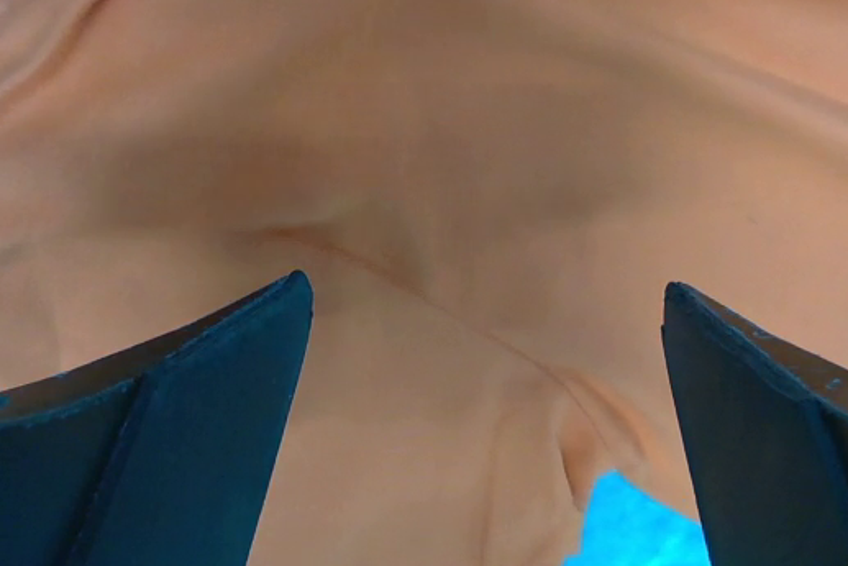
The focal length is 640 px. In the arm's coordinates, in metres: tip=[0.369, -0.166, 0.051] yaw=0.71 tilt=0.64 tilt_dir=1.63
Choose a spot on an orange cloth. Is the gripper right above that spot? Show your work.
Orange cloth: at (499, 74)
Where the gripper would land: (433, 232)
Gap right in the image ≈ 0.019 m
Gap up in the image ≈ 0.043 m
Image right, in the arm's axes = (cos(yaw), sin(yaw)) = (cos(0.71), sin(0.71)) = (0.758, 0.652)
Image up, in the arm's axes = (-sin(yaw), cos(yaw)) = (-0.652, 0.758)
Move = gap right × image right + gap up × image up = 0.019 × (0.758, 0.652) + 0.043 × (-0.652, 0.758) = (-0.014, 0.045) m
New position = tip + move = (0.369, -0.166) + (-0.014, 0.045) = (0.355, -0.121) m
Distance to move = √((-0.014)² + 0.045²) = 0.047 m
Lined up (within 0.02 m)? 0.047 ≥ 0.02, so no
